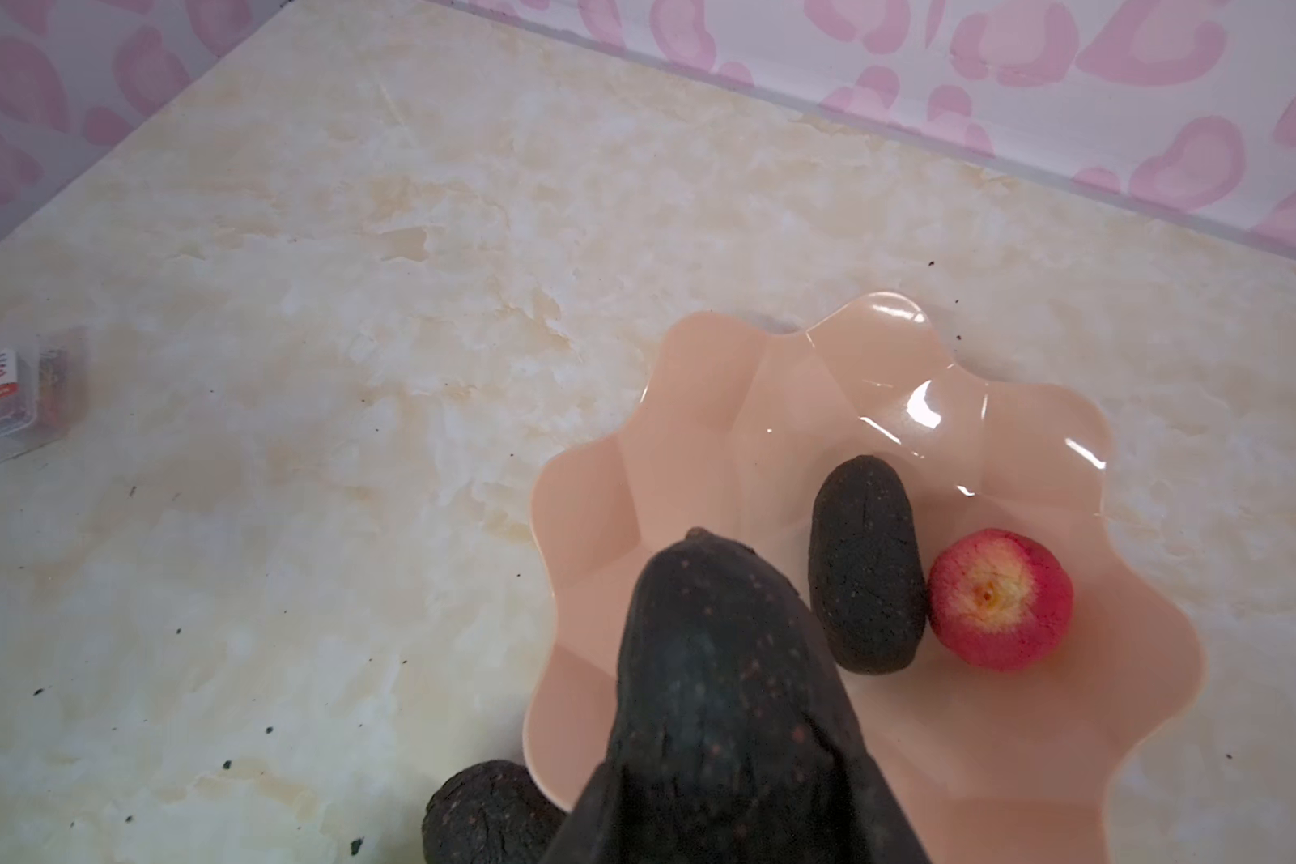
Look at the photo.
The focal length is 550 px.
Would turning the camera left reduce the error in centring the peach-pink scalloped fruit bowl @ (1000,754)? -> no
Laying a cloth over one half of the frame, left or right, which half leaves the dark avocado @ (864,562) covered? -> right
Would a gripper entering from the left border of the photo reach the dark avocado sooner than one entering from the right border? -> no
Tapping the peach-pink scalloped fruit bowl @ (1000,754) on its right edge sends it which way, away from the centre or toward the centre of the image? -> toward the centre
